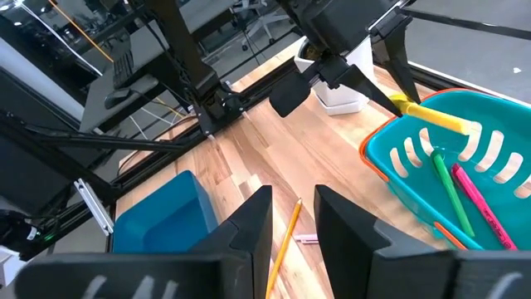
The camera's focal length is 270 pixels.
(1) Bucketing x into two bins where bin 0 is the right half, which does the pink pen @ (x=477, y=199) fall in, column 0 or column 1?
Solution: column 0
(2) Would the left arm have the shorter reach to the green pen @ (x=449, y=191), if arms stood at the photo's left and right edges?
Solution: no
